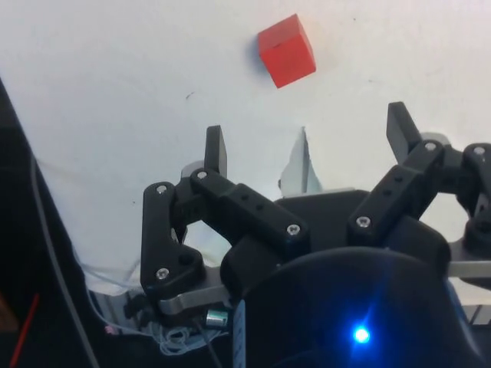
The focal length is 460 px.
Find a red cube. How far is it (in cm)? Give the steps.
Pixel: (286, 50)
Opposite edges: (272, 25), (299, 79)
Size in the image = √((299 - 272)² + (79 - 25)²) = 60 px
Real size ≈ 6.9 cm
Depth = focal length · real size / size in the image = 460 · 6.9 / 60 = 52.9 cm
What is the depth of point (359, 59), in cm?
56.0
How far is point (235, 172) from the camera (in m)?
0.679
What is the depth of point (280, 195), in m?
0.710
